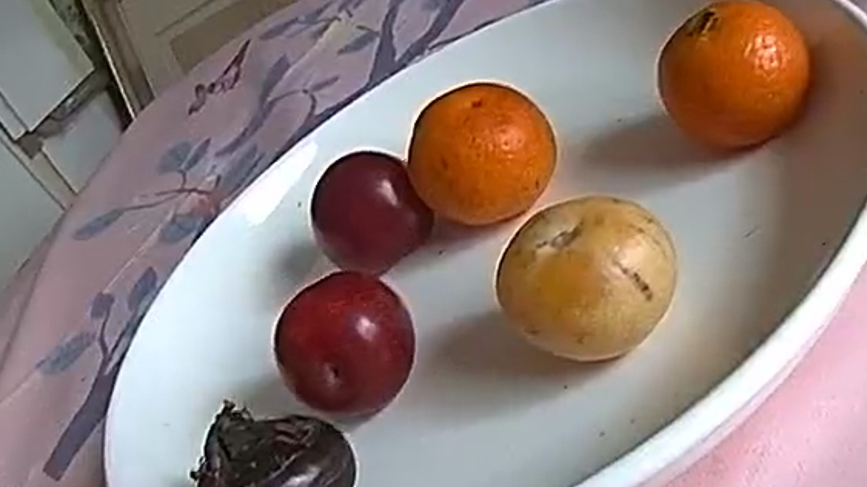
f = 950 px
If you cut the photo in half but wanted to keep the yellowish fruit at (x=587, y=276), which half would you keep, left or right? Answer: right
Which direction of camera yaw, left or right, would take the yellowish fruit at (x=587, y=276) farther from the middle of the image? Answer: left
